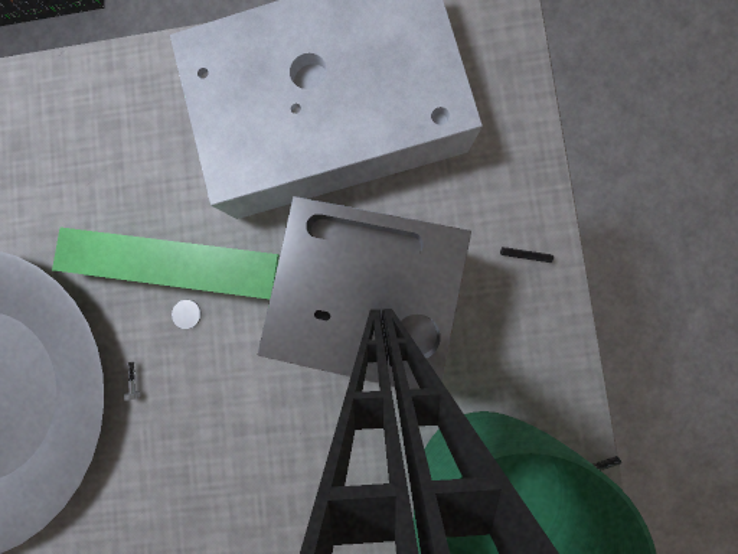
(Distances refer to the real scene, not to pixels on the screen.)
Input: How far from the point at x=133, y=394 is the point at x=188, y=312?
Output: 3 inches
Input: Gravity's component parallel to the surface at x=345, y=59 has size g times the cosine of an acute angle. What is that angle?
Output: 90°
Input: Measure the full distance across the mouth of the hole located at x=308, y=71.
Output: 1 inch
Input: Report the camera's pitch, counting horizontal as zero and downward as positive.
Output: 85°
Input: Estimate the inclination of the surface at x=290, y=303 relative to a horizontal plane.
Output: 0°
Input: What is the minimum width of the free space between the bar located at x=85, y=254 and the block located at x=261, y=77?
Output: 1 inch
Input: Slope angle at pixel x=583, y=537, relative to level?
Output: 82°
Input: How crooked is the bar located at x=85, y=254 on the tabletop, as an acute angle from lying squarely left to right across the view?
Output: 7°
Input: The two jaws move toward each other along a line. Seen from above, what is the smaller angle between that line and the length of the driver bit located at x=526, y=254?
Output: 12°
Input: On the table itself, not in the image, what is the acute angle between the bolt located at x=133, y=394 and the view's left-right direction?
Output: 85°
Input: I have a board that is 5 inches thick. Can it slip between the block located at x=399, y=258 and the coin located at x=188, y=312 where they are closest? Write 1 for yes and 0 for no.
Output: 0
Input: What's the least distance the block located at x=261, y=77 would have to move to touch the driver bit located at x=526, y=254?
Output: 3 inches
